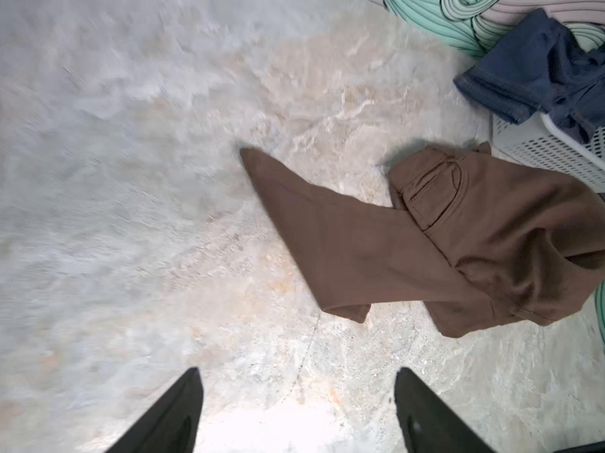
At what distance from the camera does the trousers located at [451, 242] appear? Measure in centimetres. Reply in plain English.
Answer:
Maybe 37.2 centimeters.
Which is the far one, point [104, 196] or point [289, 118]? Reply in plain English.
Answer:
Point [289, 118], it's more distant.
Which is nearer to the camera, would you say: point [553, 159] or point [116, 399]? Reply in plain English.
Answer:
Point [116, 399], by the look of it.
